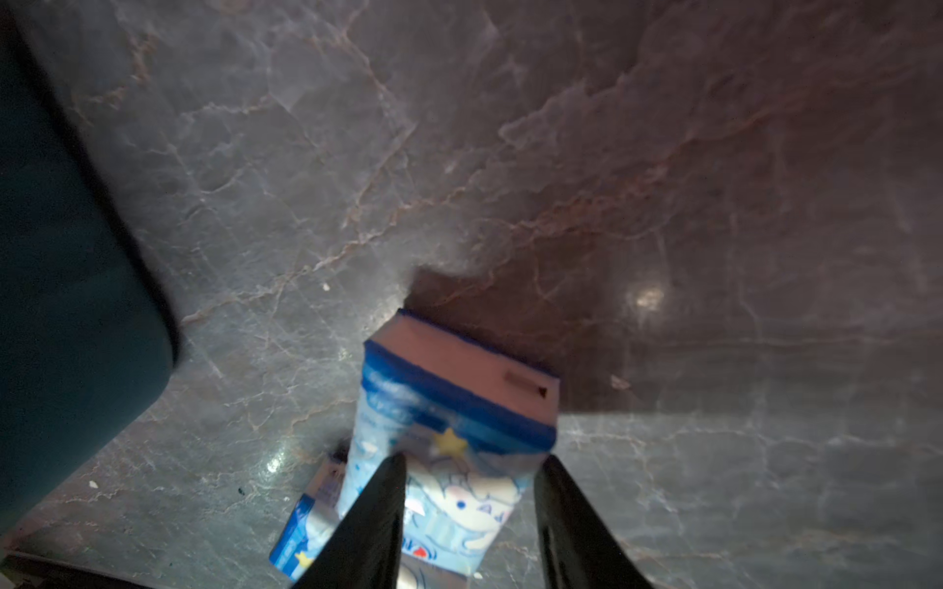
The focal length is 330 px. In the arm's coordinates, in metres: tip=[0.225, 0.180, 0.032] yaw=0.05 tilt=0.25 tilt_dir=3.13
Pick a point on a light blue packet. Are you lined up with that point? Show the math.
Light blue packet: pixel (449, 407)
Spot straight below the gripper: (467, 476)
Gap right in the picture ≈ -0.004 m
Gap up in the picture ≈ 0.026 m
Picture right, in the arm's axes = (cos(yaw), sin(yaw)) = (cos(0.05), sin(0.05)) = (0.999, 0.050)
Picture up, in the arm's axes = (-sin(yaw), cos(yaw)) = (-0.050, 0.999)
Move = gap right × picture right + gap up × picture up = -0.004 × (0.999, 0.050) + 0.026 × (-0.050, 0.999) = (-0.005, 0.026) m
Goal = tip + move = (0.225, 0.180) + (-0.005, 0.026) = (0.220, 0.206) m
Length of the move = √((-0.005)² + 0.026²) = 0.026 m
Lined up (within 0.02 m)? 0.026 ≥ 0.02, so no
